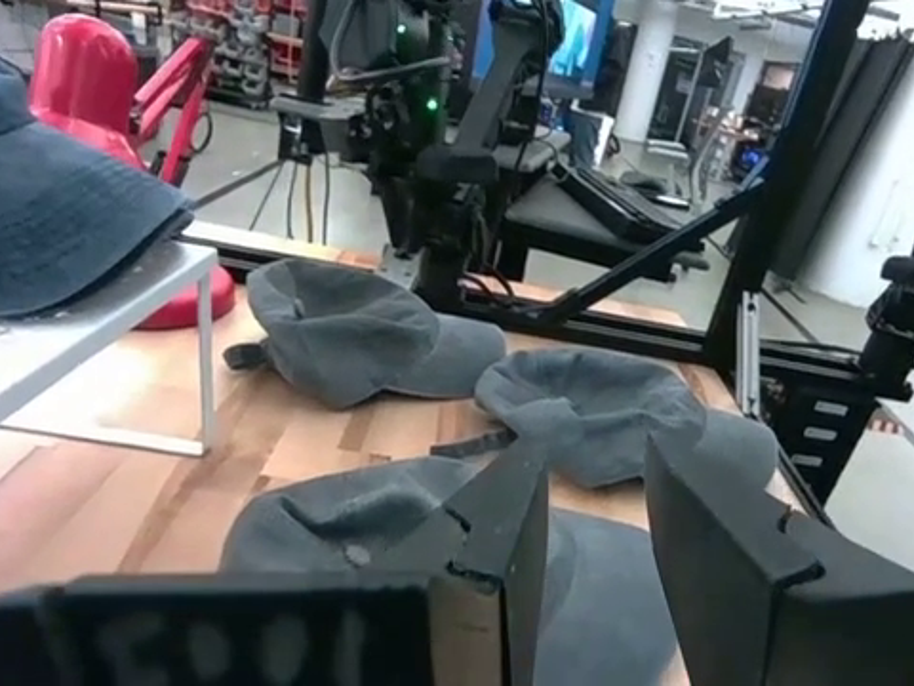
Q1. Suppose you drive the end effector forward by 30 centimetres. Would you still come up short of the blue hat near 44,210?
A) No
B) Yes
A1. A

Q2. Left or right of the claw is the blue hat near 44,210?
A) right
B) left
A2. B

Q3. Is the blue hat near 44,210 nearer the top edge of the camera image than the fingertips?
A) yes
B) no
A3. A

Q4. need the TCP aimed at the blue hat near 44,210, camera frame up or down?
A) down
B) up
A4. B

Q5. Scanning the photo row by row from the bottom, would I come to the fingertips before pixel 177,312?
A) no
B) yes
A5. B

